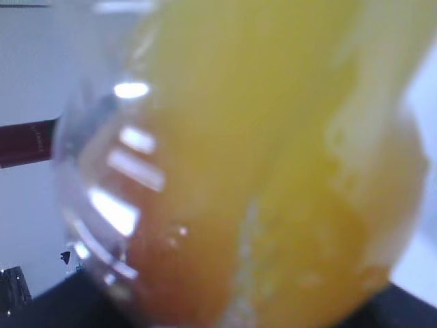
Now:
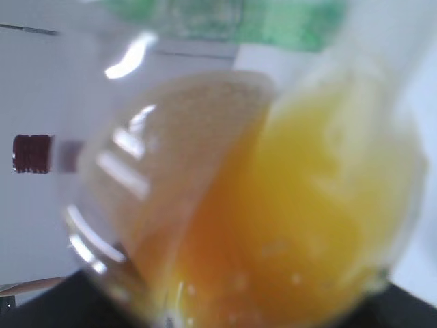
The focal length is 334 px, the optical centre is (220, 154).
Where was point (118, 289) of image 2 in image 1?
on the gripper
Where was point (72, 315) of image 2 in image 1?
on the gripper
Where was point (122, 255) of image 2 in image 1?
on the gripper
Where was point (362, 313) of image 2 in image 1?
on the gripper
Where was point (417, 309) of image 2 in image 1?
on the gripper
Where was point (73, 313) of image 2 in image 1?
on the gripper
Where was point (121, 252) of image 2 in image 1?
on the gripper
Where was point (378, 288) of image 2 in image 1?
on the gripper
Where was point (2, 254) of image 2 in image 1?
out of view
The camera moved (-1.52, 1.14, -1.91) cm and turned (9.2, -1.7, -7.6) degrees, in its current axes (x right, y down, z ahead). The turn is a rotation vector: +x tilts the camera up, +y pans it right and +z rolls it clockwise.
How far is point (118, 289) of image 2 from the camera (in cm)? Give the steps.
Match in image 1: it moves with the camera, so can't triangulate
Estimated depth ≈ 8.1 cm
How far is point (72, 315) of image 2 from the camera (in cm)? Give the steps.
Match in image 1: it moves with the camera, so can't triangulate
Estimated depth ≈ 6.5 cm
